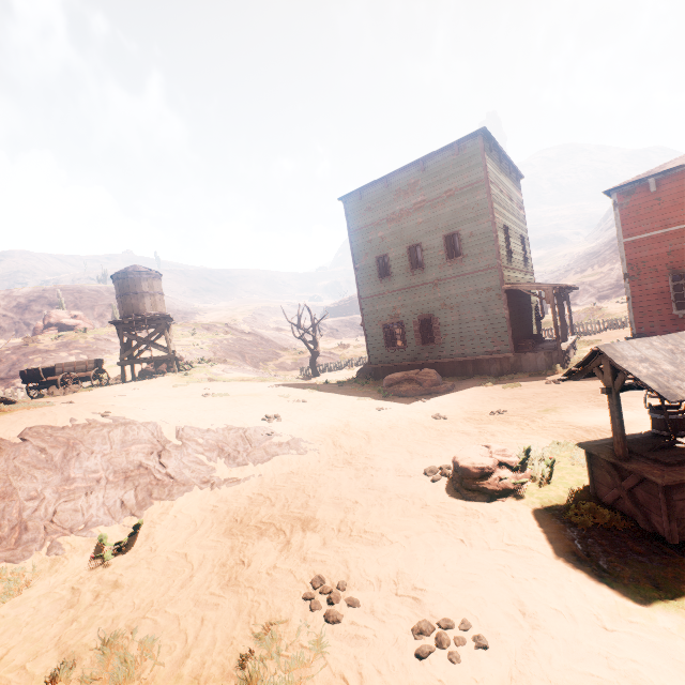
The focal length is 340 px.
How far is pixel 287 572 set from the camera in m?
4.66

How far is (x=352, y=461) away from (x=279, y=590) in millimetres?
3984

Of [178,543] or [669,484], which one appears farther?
[178,543]

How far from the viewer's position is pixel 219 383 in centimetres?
1892

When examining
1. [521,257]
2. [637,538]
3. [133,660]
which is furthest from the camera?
[521,257]

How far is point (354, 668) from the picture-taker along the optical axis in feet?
10.4

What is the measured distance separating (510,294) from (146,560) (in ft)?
54.2

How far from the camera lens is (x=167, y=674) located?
3.42 m

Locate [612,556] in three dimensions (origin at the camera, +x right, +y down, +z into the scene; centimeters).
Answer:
(317, 251, 402)

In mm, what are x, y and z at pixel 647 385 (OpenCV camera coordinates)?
(3469, 494, 3902)

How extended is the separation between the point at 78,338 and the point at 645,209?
3989cm

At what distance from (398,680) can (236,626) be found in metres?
1.92

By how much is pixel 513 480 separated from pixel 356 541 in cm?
280

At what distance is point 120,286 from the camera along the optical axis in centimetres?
1944

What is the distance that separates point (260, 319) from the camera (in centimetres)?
6412

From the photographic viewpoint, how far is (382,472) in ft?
24.1

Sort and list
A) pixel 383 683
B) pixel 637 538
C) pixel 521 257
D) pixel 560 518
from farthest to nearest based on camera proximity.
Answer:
pixel 521 257 > pixel 560 518 > pixel 637 538 > pixel 383 683

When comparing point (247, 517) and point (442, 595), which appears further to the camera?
point (247, 517)

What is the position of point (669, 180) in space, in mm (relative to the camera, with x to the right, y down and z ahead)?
(12142, -6022, 12719)

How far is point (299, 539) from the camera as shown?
17.6ft

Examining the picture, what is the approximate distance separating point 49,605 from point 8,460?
12.0 ft

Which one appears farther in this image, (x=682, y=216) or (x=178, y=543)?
(x=682, y=216)

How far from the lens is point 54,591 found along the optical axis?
504 cm
